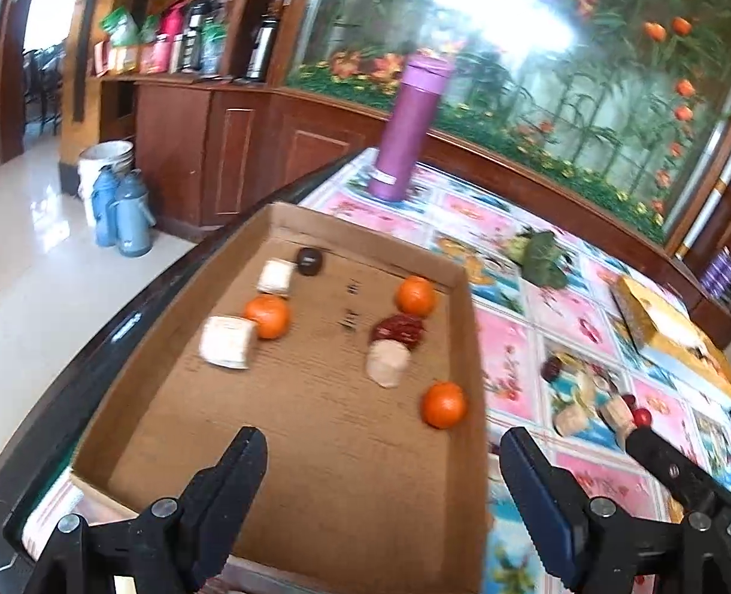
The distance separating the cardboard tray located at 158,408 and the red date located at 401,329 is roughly 179 mm.
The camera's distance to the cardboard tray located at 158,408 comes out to 192 mm.
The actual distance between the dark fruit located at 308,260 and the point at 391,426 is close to 163 mm.
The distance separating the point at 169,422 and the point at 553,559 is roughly 206 mm.
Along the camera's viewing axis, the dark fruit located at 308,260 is 322 mm out.
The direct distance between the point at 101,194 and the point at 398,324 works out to 1563 mm.
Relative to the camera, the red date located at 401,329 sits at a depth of 273 mm.
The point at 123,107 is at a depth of 1485 mm.
